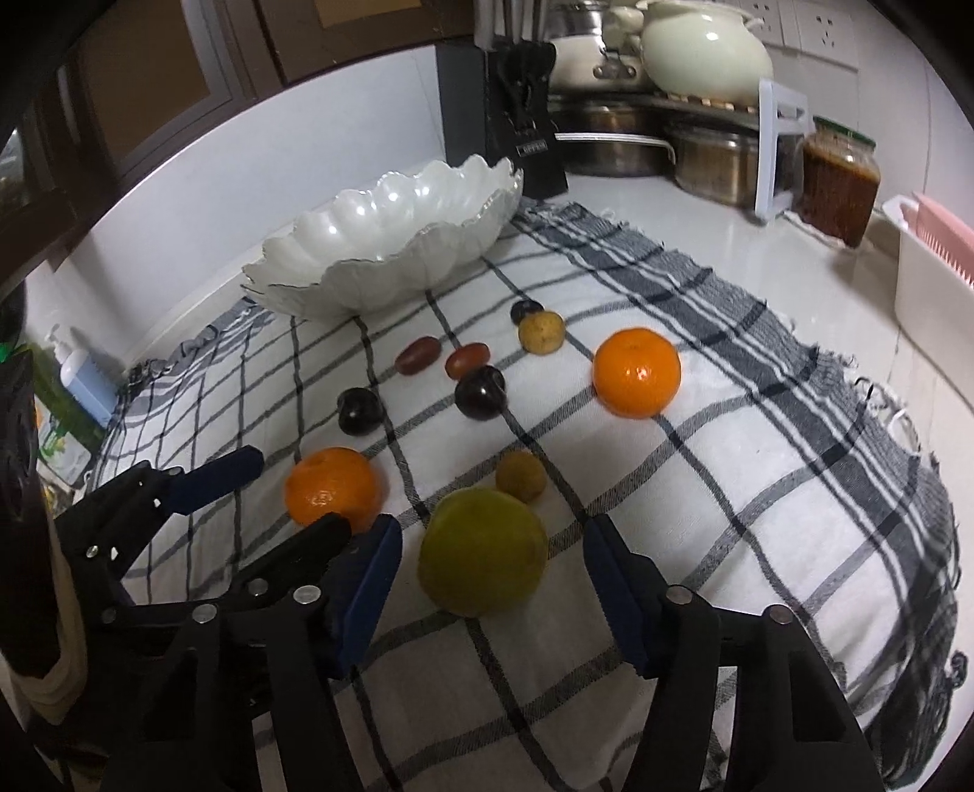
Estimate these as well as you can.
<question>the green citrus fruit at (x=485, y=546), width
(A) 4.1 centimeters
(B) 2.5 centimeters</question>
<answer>A</answer>
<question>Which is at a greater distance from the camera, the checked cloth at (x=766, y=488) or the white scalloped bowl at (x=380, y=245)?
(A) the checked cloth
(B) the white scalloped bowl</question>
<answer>B</answer>
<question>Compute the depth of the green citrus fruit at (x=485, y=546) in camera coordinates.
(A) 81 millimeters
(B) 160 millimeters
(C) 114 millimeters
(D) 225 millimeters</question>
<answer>C</answer>
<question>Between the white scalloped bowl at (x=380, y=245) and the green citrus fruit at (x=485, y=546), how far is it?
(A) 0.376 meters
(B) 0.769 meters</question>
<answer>A</answer>
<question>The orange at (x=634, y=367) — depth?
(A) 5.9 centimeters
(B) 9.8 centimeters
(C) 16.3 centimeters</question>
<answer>C</answer>
